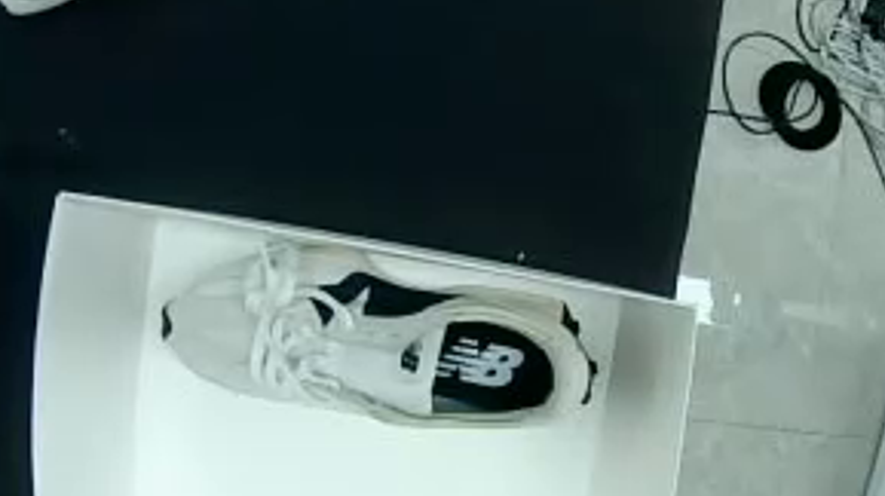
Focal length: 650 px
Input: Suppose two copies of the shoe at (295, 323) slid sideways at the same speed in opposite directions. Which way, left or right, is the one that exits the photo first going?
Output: Left
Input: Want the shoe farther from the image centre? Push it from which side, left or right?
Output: Right
